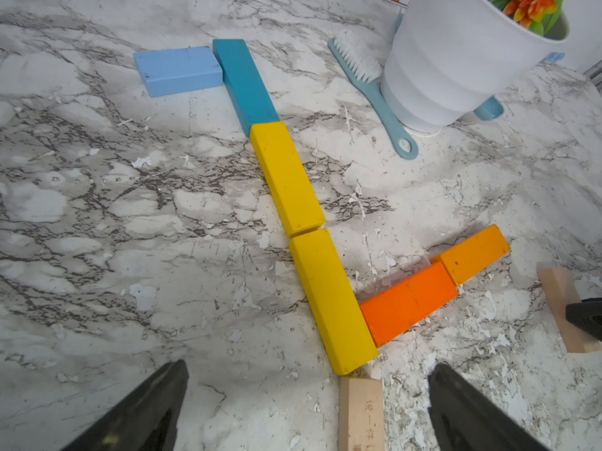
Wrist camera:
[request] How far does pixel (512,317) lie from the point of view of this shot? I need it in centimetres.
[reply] approx. 23.2 cm
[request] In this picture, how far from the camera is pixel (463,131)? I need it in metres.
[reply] approx. 0.316 m
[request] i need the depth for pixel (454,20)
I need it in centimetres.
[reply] approx. 19.0 cm
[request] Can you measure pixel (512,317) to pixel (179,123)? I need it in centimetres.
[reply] approx. 33.3 cm
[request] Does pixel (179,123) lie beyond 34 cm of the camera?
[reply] nope
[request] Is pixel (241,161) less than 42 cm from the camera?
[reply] yep
